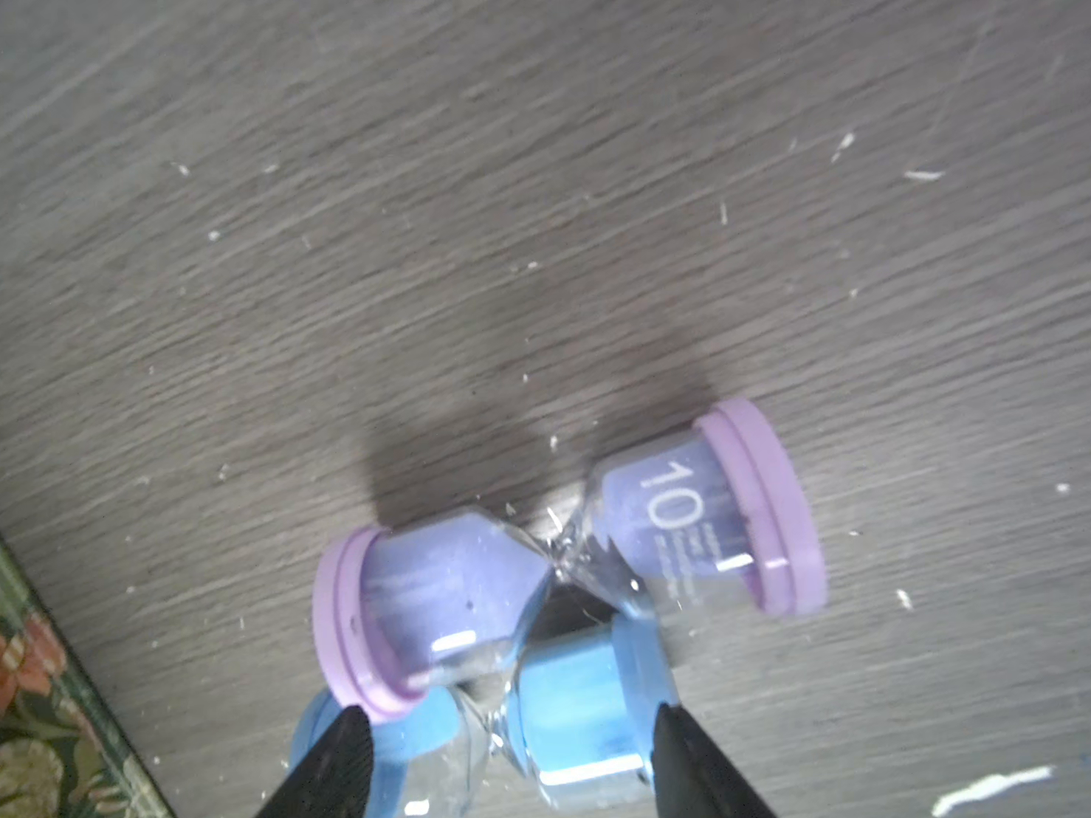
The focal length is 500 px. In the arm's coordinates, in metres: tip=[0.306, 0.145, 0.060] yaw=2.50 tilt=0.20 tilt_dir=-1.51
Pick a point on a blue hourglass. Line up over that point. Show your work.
Blue hourglass: pixel (574, 729)
Going straight down, the gripper lands at: (557, 578)
Error right in the picture ≈ 0.007 m
Error up in the picture ≈ -0.020 m
Picture right, in the arm's axes = (cos(yaw), sin(yaw)) = (cos(2.50), sin(2.50)) = (-0.801, 0.598)
Picture up, in the arm's axes = (-sin(yaw), cos(yaw)) = (-0.598, -0.801)
Move = error right * picture right + error up * picture up = 0.007 * (-0.801, 0.598) + (-0.020) * (-0.598, -0.801) = (0.006, 0.020) m
New position = tip + move = (0.306, 0.145) + (0.006, 0.020) = (0.312, 0.165) m
Length of the move = sqrt(0.006^2 + 0.020^2) = 0.021 m
Lined up before the move (within 0.02 m)? 0.021 >= 0.02, so no
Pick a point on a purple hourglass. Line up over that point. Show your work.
Purple hourglass: pixel (445, 592)
Going straight down, the gripper lands at: (557, 578)
Error right in the picture ≈ -0.023 m
Error up in the picture ≈ 0.013 m, after correcting for the viewing angle (in raw pixels, the point is below the landing spot)
Picture right, in the arm's axes = (cos(yaw), sin(yaw)) = (cos(2.50), sin(2.50)) = (-0.801, 0.598)
Picture up, in the arm's axes = (-sin(yaw), cos(yaw)) = (-0.598, -0.801)
Move = error right * picture right + error up * picture up = -0.023 * (-0.801, 0.598) + 0.013 * (-0.598, -0.801) = (0.011, -0.024) m
New position = tip + move = (0.306, 0.145) + (0.011, -0.024) = (0.317, 0.121) m
Length of the move = sqrt(0.011^2 + (-0.024)^2) = 0.026 m
Lined up before the move (within 0.02 m)? 0.026 >= 0.02, so no
